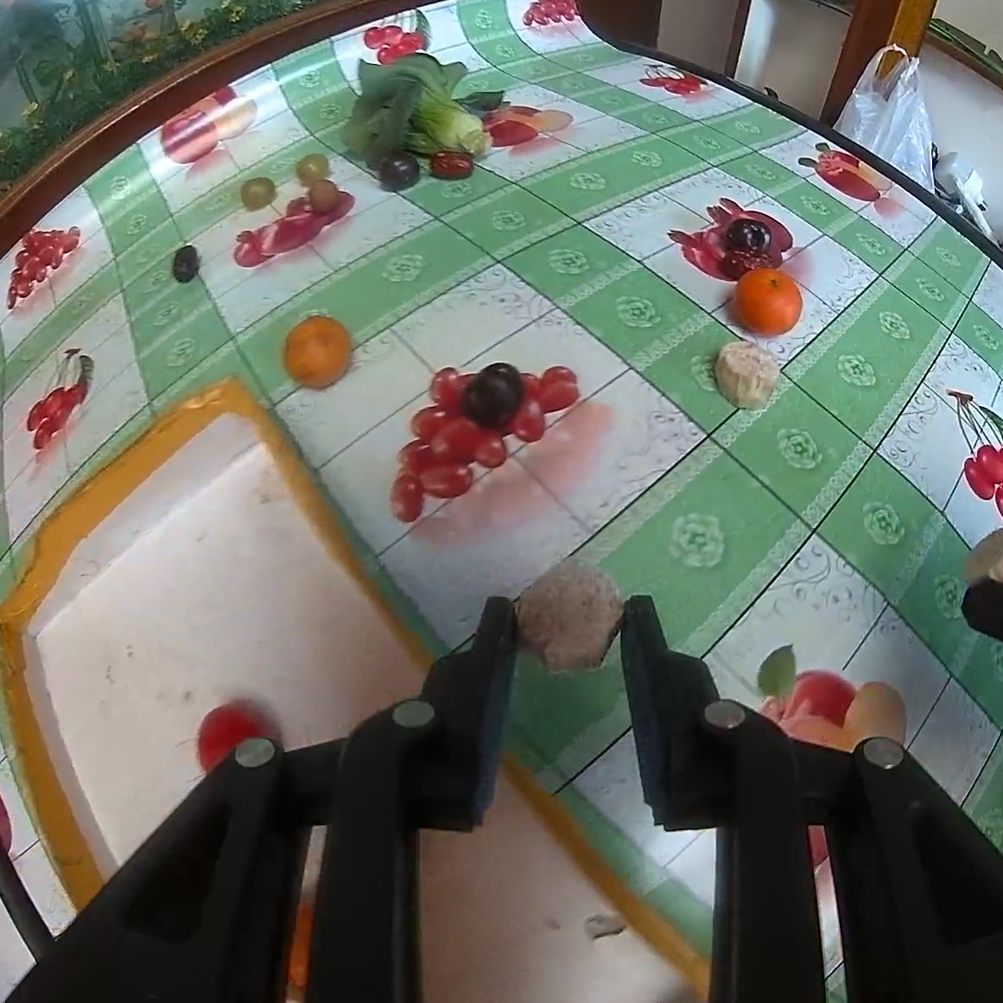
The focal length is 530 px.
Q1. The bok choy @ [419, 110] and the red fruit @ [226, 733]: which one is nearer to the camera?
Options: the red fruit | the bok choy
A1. the red fruit

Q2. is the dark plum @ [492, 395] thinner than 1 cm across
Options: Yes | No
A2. No

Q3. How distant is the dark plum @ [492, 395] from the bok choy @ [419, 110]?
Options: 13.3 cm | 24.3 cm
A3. 24.3 cm

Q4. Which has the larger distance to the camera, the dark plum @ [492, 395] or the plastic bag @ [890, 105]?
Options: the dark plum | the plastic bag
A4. the plastic bag

